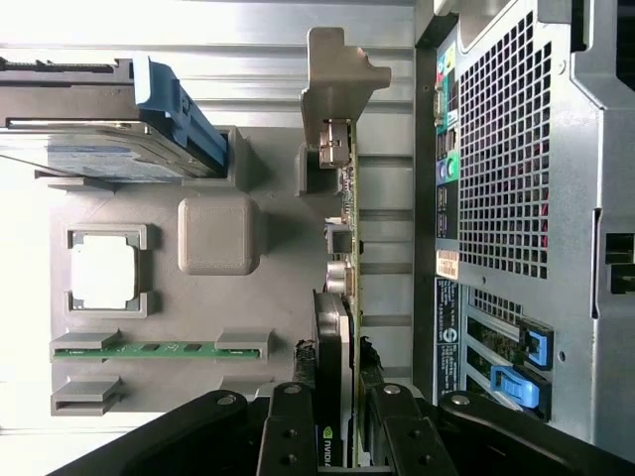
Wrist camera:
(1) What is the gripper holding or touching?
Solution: A graphics card
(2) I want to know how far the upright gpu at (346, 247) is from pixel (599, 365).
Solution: 9.3 centimetres
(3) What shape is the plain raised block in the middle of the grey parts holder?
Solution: A square with rounded corners
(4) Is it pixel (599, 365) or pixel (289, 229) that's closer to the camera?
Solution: pixel (599, 365)
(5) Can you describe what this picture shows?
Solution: A black gripper is working over a grey holder of computer parts, with a metal computer case on the right.
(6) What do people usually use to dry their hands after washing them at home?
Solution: A towel
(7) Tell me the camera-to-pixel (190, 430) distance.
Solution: 8.6 centimetres
